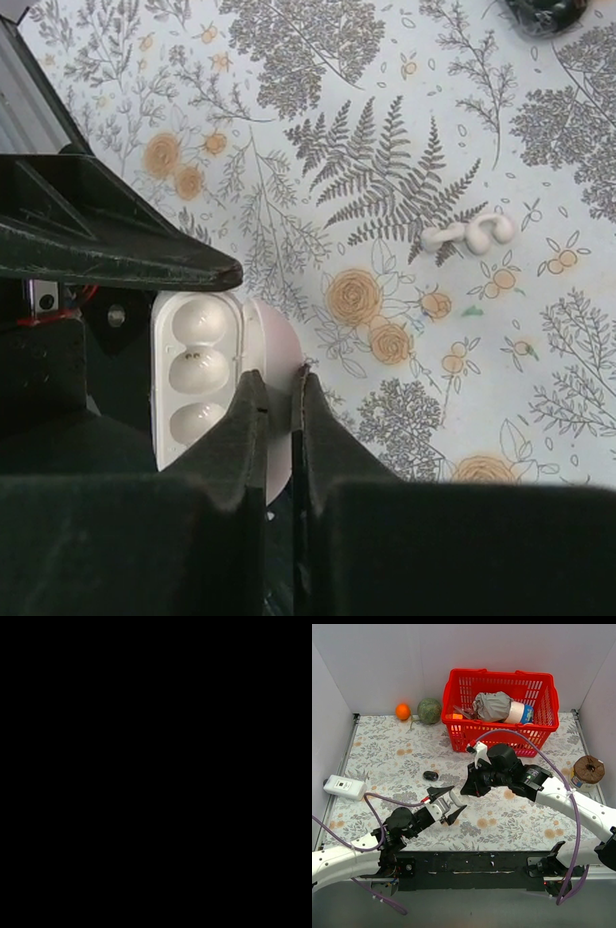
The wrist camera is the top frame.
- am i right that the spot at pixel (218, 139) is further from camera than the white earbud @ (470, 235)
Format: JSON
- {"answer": true}
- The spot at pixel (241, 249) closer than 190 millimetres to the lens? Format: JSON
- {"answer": false}
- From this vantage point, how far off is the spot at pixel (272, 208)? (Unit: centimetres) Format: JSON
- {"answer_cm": 40.2}
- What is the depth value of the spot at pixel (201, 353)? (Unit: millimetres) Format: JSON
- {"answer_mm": 148}
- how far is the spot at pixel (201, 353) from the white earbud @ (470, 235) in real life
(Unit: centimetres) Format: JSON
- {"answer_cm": 22.3}
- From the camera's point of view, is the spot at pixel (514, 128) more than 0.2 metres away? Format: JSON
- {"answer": true}
